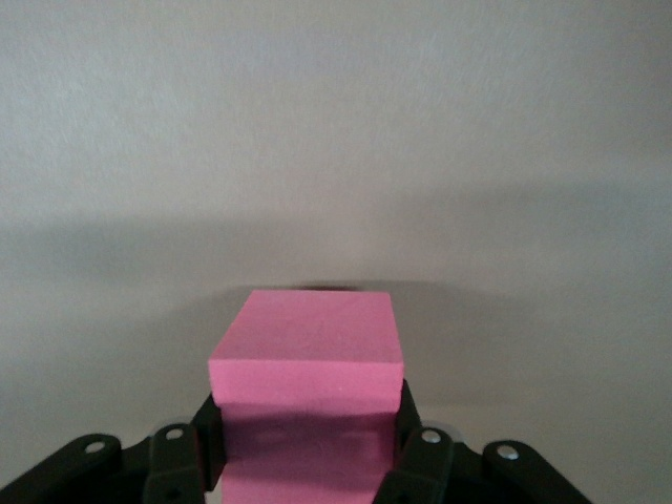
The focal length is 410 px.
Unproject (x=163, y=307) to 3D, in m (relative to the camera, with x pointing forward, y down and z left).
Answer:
(0.210, 0.026, 0.091)

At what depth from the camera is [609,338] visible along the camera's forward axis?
214 millimetres

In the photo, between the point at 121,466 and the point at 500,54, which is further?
the point at 500,54

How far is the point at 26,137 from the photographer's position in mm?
190

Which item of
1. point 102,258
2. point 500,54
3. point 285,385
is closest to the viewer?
point 285,385

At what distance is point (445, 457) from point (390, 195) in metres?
0.122

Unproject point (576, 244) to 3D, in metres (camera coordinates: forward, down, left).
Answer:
(0.201, -0.006, -0.118)

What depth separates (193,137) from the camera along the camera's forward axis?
0.622ft

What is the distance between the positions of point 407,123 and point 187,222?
116 millimetres

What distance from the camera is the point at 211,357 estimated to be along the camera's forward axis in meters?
0.126

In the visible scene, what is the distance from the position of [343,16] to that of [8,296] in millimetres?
216

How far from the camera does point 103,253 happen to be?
203mm

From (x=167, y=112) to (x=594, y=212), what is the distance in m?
0.210

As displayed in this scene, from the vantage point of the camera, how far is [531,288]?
0.679 feet

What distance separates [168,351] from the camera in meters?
0.216

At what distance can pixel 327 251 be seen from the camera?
7.97 inches

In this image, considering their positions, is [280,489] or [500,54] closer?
[280,489]

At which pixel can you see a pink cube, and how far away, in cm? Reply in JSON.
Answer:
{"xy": [306, 362], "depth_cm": 12.3}
